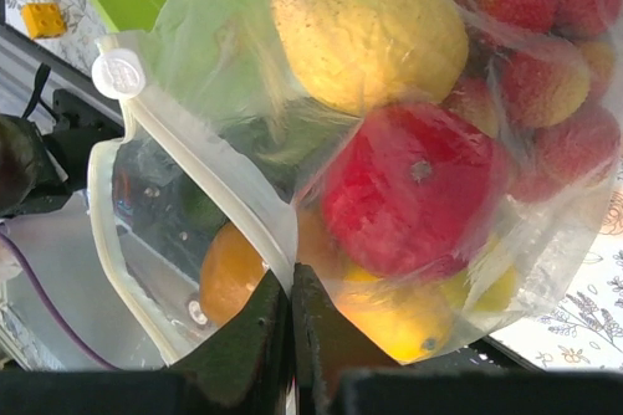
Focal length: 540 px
Q1. If this image were spun half a turn, would the gripper appear left of the red fruit located at (415, 175)?
A1. no

Q2. Which side of the frame should the arm head for if it wants to avoid the red fruit located at (415, 175): left or right?
A2. left

